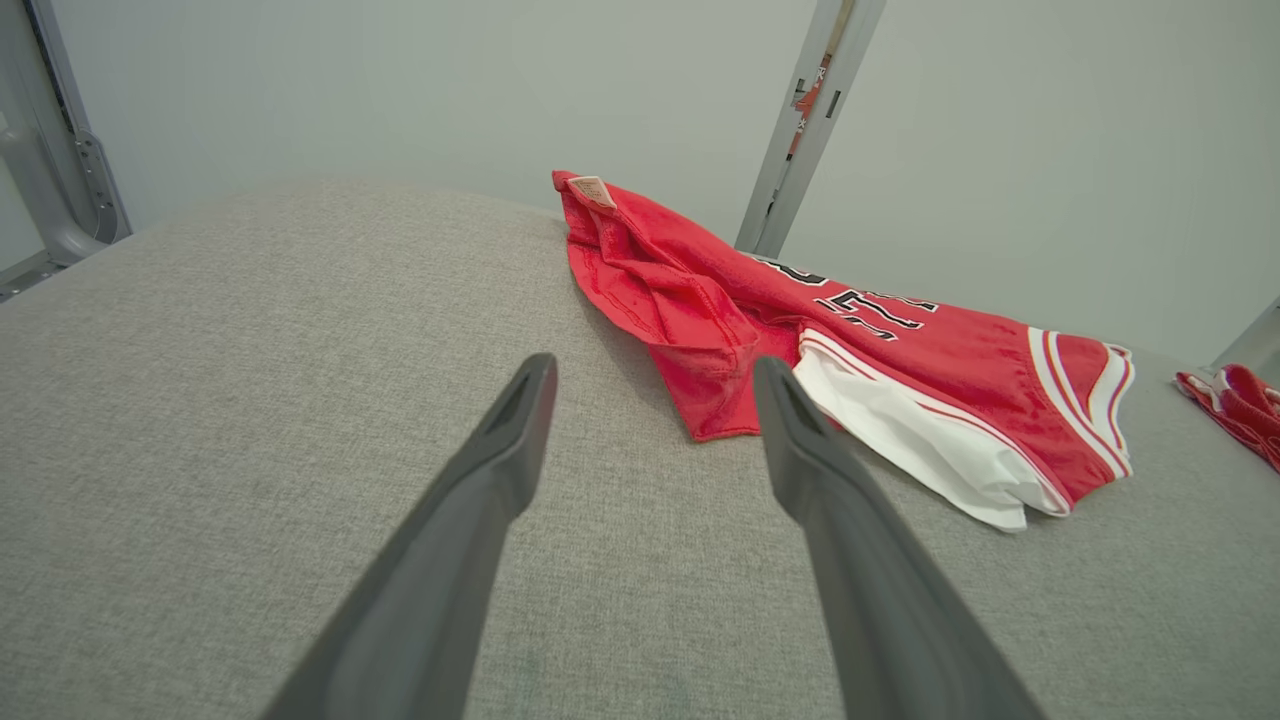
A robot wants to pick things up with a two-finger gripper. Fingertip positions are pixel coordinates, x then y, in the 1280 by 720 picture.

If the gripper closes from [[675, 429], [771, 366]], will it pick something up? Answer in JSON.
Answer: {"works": true}

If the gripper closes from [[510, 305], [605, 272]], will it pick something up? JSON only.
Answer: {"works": false, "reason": "slips"}

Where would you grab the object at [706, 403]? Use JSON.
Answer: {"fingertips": [[605, 372], [667, 337]]}

